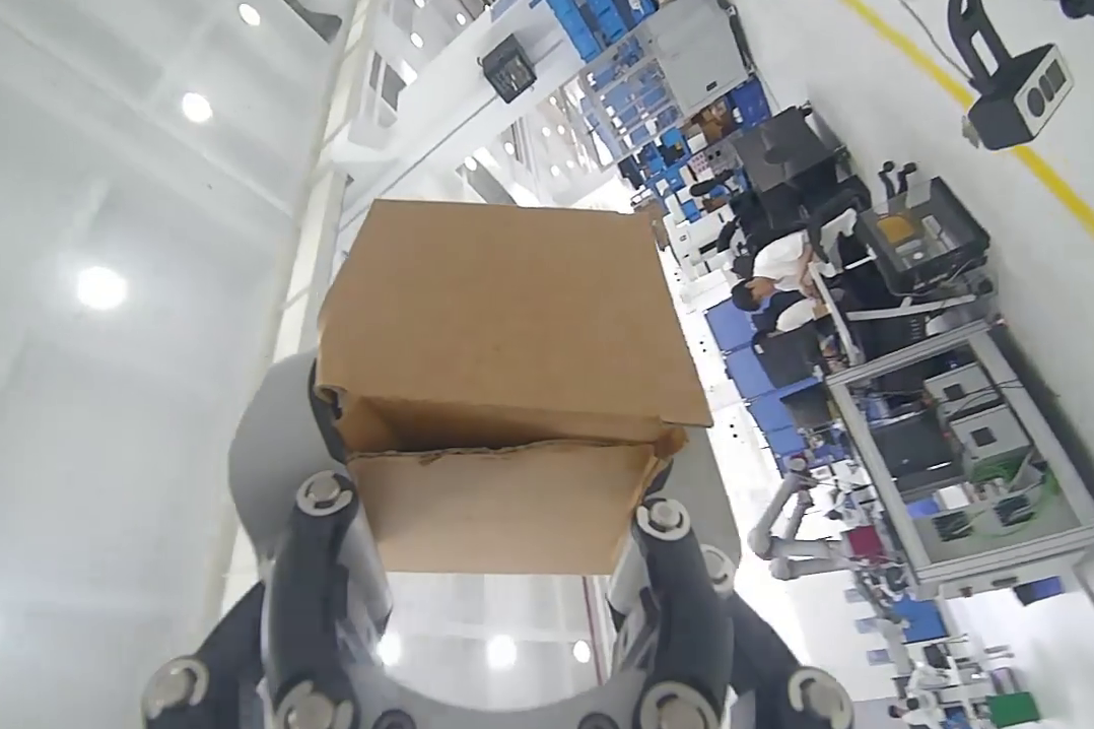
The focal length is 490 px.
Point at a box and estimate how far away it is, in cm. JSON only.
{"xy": [504, 361], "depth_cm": 10.1}
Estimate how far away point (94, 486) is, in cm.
407.1
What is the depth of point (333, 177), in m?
6.93
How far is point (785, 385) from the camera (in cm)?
318.9
